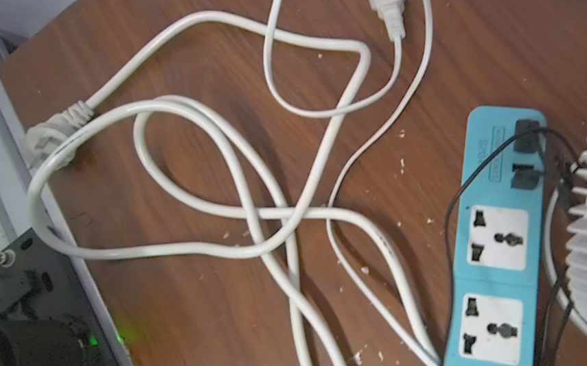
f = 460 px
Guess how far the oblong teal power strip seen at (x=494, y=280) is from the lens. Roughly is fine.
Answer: Roughly 0.25 m
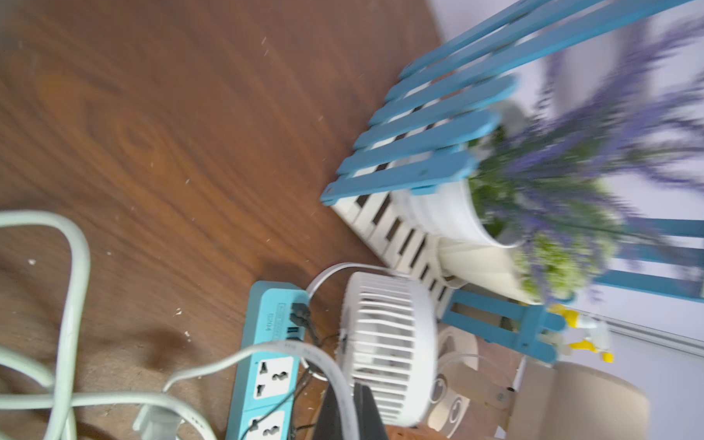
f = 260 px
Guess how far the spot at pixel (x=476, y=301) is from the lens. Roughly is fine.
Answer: Roughly 0.38 m
